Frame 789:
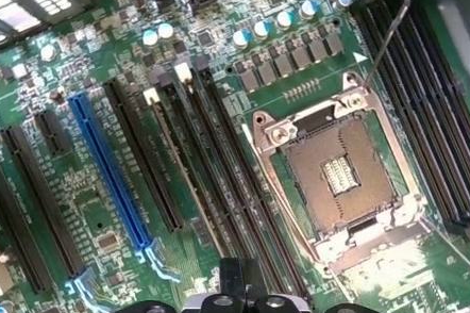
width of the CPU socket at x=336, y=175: 7.7 centimeters
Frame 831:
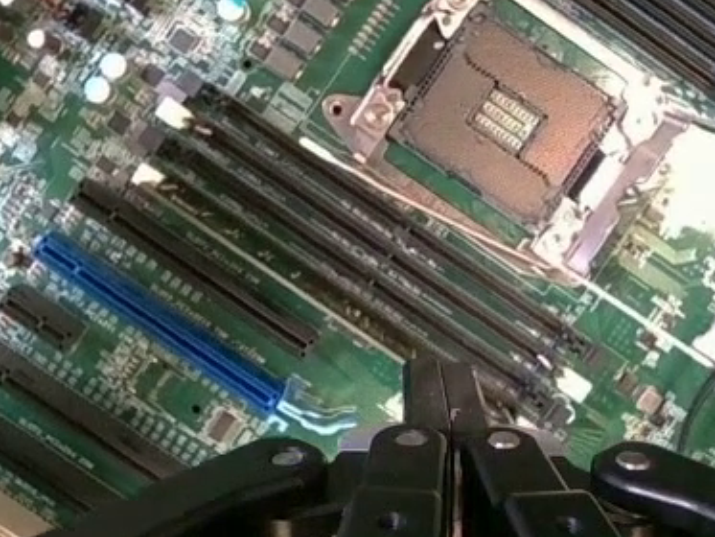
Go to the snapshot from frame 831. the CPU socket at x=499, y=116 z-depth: 24.5 centimeters
